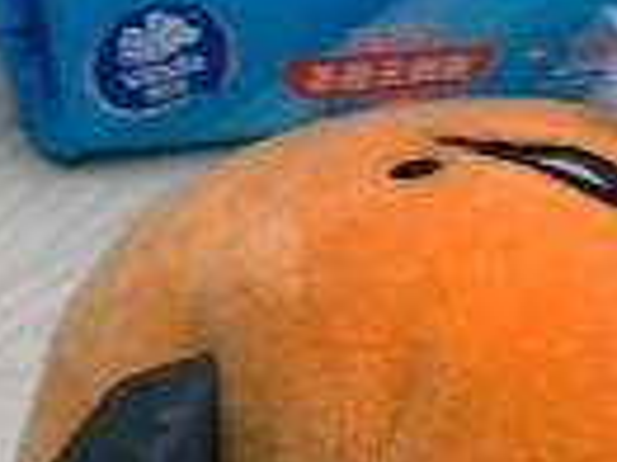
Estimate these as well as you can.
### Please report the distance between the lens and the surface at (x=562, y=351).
~82 millimetres

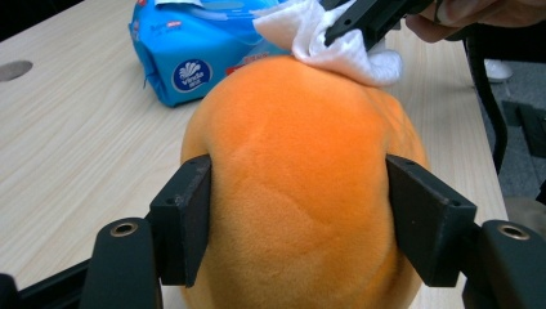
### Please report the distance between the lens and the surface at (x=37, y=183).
~218 millimetres

